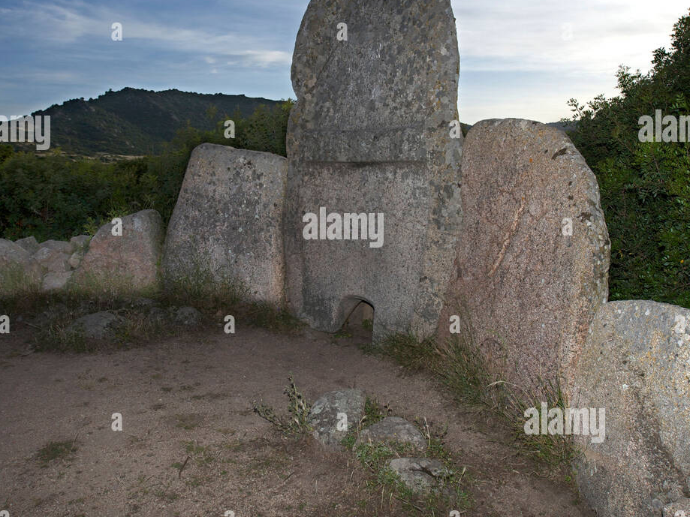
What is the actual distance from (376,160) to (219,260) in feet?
7.94

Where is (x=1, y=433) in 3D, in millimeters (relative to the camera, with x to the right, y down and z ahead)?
(-2611, 1331, 4506)

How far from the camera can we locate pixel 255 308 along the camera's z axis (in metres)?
7.01

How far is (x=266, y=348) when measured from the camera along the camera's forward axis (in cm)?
631

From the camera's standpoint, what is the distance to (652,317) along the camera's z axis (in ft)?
11.4

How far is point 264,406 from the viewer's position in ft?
15.7

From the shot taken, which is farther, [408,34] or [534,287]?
[408,34]

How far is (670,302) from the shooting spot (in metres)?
4.24

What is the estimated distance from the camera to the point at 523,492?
3775mm

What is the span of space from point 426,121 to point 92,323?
411 cm

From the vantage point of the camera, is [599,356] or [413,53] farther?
[413,53]

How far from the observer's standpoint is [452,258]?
565 cm

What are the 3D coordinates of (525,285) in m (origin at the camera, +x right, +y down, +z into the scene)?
(1.39, 0.21, 4.57)

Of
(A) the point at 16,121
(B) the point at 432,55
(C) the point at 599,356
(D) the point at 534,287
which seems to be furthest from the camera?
(A) the point at 16,121

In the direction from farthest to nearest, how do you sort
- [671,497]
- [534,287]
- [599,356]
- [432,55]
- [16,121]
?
[16,121] → [432,55] → [534,287] → [599,356] → [671,497]

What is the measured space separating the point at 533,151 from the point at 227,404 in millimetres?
3246

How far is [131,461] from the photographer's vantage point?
13.5 feet

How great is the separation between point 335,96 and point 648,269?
362 cm

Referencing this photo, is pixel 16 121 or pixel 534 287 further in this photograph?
pixel 16 121

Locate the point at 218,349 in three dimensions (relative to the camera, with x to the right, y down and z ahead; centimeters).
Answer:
(-133, 96, 626)

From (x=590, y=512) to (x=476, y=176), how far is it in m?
2.92

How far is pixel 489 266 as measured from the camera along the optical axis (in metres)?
5.10

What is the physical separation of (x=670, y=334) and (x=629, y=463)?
0.77 metres
